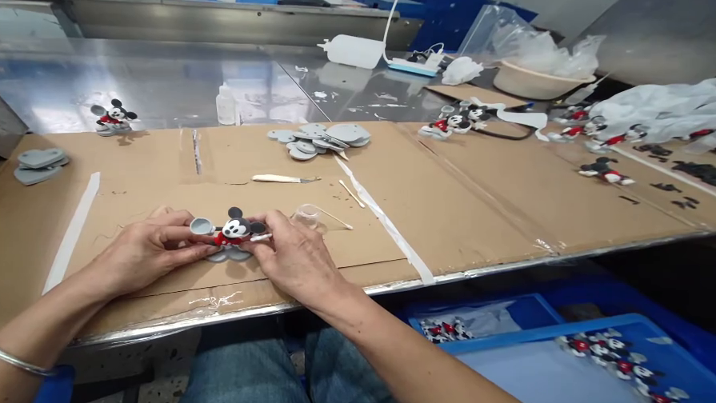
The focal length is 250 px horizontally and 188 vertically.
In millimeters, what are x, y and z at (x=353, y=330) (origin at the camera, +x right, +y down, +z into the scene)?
(-4, 134, 201)

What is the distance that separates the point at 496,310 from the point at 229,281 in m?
0.90

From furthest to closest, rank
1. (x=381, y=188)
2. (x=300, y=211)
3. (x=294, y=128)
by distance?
(x=294, y=128)
(x=381, y=188)
(x=300, y=211)

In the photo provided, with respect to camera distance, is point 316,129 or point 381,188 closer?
point 381,188

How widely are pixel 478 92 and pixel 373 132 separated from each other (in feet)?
1.56

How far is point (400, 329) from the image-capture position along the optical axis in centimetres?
21.8

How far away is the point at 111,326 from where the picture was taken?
0.16m

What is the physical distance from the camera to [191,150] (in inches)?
14.04

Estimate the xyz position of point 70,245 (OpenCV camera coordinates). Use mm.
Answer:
(-302, 63, 181)

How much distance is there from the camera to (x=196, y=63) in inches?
37.52

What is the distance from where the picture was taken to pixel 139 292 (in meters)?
0.18

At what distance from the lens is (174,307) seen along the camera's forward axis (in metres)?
0.19

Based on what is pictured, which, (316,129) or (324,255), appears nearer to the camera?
(324,255)

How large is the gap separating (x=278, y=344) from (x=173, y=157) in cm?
44.6

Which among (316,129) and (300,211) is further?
(316,129)

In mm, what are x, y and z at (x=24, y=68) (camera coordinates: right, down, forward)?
(-1208, -684, 595)

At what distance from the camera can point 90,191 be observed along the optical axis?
0.23 metres

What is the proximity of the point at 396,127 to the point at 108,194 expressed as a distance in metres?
0.57

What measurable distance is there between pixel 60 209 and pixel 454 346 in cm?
76.6

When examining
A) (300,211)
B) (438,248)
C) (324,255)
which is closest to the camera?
(324,255)

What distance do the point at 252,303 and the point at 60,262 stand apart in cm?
21.1

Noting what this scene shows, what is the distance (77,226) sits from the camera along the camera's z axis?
19.7 centimetres

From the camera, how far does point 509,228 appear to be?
0.45 metres
